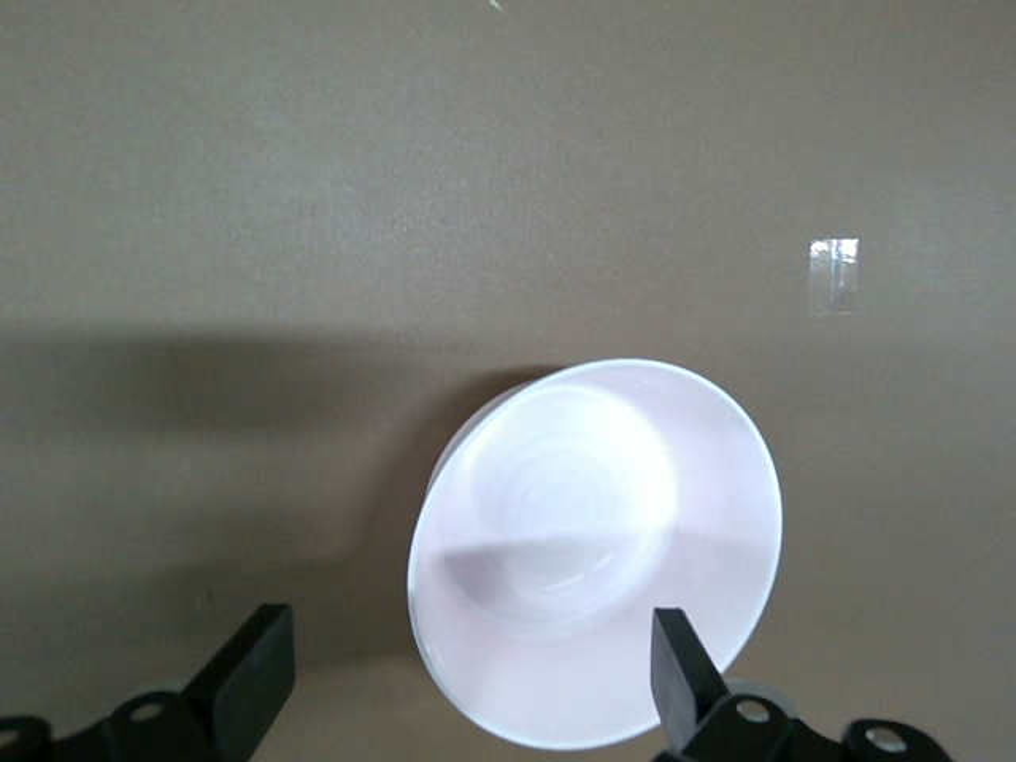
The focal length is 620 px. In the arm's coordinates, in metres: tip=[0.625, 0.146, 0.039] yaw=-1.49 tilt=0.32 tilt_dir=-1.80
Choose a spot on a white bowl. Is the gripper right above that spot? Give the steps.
White bowl: at (608, 492)
Where the gripper would land: (443, 552)
Offset right in the picture ≈ 0.062 m
Offset up in the picture ≈ 0.012 m
Picture right, in the arm's axes = (cos(yaw), sin(yaw)) = (cos(-1.49), sin(-1.49)) = (0.081, -0.997)
Picture up, in the arm's axes = (-sin(yaw), cos(yaw)) = (0.997, 0.081)
Move = offset right * picture right + offset up * picture up = 0.062 * (0.081, -0.997) + 0.012 * (0.997, 0.081) = (0.017, -0.061) m
New position = tip + move = (0.625, 0.146) + (0.017, -0.061) = (0.642, 0.085) m
Length of the move = sqrt(0.017^2 + (-0.061)^2) = 0.063 m
Lined up (within 0.02 m)? 0.063 >= 0.02, so no
